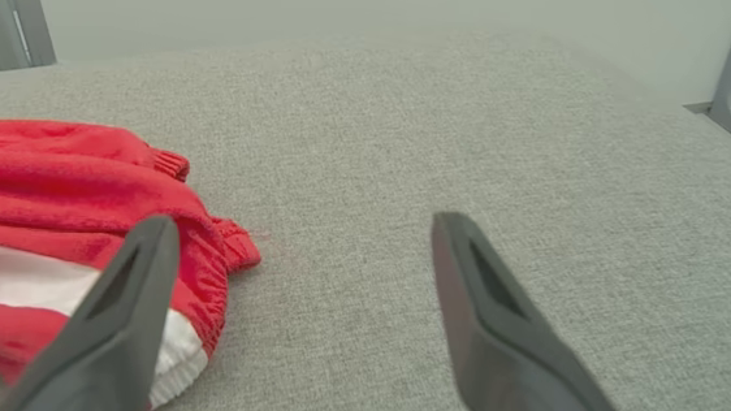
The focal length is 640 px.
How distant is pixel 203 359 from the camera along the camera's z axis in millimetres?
212

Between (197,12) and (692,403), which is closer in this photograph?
(692,403)

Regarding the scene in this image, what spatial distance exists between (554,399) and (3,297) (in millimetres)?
199

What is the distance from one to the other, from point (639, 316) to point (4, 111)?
35.2cm

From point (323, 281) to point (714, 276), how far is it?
0.164 m

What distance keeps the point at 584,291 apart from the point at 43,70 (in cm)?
35.8

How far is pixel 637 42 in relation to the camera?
0.947 meters

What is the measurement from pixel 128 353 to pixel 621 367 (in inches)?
8.16

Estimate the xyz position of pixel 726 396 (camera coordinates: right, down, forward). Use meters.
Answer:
(0.124, 0.066, 0.241)

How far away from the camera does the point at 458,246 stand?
0.103 m

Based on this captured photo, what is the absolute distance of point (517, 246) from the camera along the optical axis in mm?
291

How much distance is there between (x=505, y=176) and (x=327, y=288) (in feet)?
0.401

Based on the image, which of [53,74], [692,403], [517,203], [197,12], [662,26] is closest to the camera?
[692,403]

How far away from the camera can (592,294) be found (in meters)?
0.272

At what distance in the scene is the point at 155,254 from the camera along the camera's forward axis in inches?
3.86

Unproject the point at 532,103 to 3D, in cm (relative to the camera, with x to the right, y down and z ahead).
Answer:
(10.0, -6.2, 40.3)

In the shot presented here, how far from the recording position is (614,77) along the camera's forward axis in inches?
17.25

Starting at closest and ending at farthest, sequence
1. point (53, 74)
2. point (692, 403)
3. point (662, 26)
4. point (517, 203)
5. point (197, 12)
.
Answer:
point (692, 403)
point (517, 203)
point (53, 74)
point (197, 12)
point (662, 26)

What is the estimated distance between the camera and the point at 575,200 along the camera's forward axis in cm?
32.3

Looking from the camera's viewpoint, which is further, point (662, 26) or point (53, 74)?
point (662, 26)

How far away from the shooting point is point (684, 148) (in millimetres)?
371

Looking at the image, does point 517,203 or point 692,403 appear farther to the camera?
point 517,203

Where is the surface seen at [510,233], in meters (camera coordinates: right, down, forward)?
(0.063, 0.012, 0.298)
